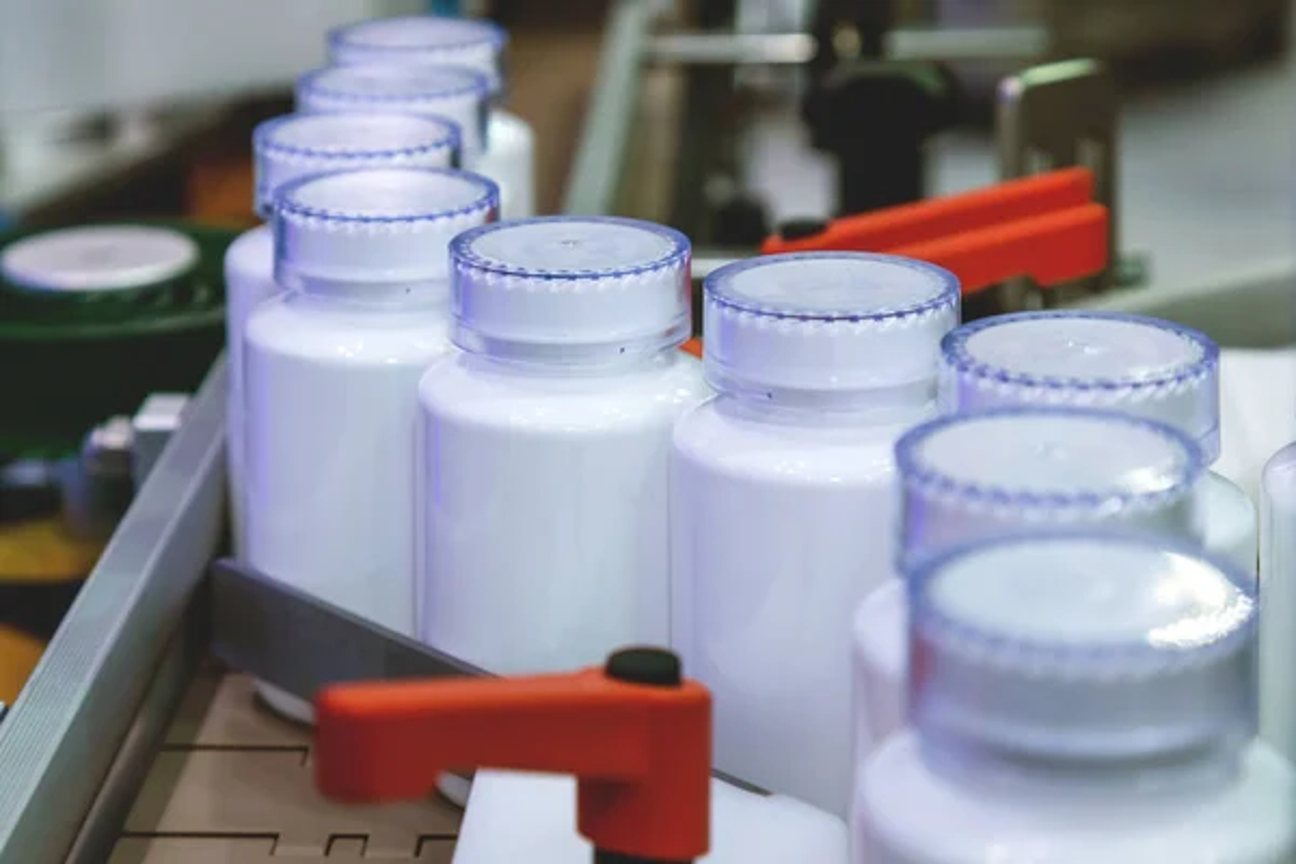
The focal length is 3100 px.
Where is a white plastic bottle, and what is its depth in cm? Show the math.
Position in the image: (798, 495)
Edge pixels: (754, 780), (832, 253)
Size in pixels = sqrt((832 - 754)^2 + (780 - 253)^2) = 533 px
Real size ≈ 9.2 cm
Distance = focal length * real size / size in pixels = 3100 * 9.2 / 533 = 53.5 cm
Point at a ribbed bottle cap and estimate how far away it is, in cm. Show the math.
Position in the image: (1083, 651)
Edge pixels: (914, 646), (1251, 655)
Size in pixels = sqrt((1251 - 914)^2 + (655 - 646)^2) = 337 px
Real size ≈ 4.7 cm
Distance = focal length * real size / size in pixels = 3100 * 4.7 / 337 = 43.2 cm
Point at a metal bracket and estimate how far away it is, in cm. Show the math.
Position in the image: (1063, 132)
Edge pixels: (1035, 68), (1111, 281)
Size in pixels = sqrt((1111 - 1035)^2 + (281 - 68)^2) = 226 px
Real size ≈ 6.1 cm
Distance = focal length * real size / size in pixels = 3100 * 6.1 / 226 = 83.7 cm
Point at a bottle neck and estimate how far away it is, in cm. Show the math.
Position in the image: (1083, 770)
Edge pixels: (923, 761), (1238, 770)
Size in pixels = sqrt((1238 - 923)^2 + (770 - 761)^2) = 315 px
Real size ≈ 4.4 cm
Distance = focal length * real size / size in pixels = 3100 * 4.4 / 315 = 43.3 cm
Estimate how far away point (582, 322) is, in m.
0.563
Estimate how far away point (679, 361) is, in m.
0.584
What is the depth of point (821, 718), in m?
0.540
